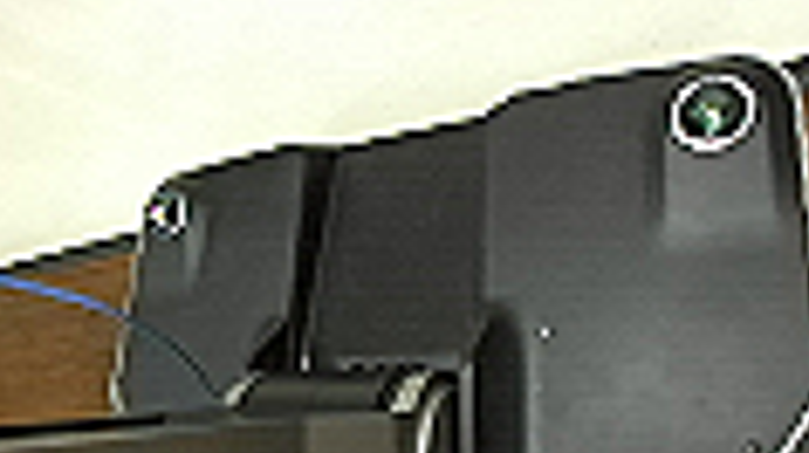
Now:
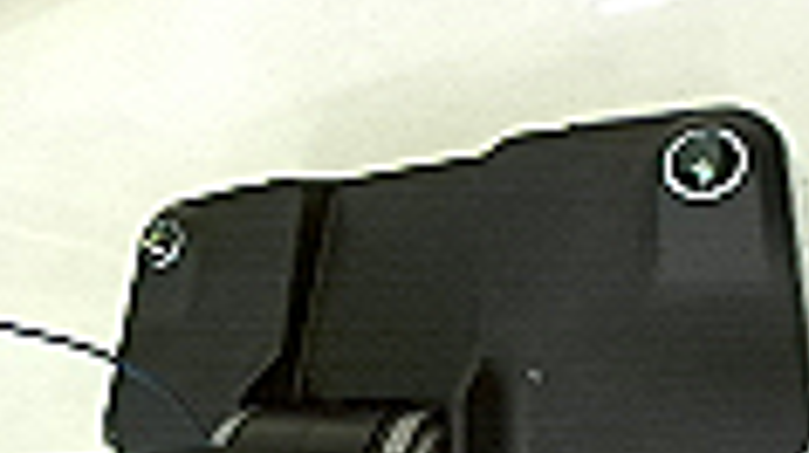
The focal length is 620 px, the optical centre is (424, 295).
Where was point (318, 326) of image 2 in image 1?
[325, 291]
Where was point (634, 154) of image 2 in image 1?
[639, 108]
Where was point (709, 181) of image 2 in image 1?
[716, 133]
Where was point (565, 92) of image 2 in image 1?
[569, 51]
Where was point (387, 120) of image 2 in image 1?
[389, 86]
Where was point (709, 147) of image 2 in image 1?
[716, 98]
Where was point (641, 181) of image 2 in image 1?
[647, 134]
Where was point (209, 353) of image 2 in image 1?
[217, 321]
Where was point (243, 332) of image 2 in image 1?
[251, 300]
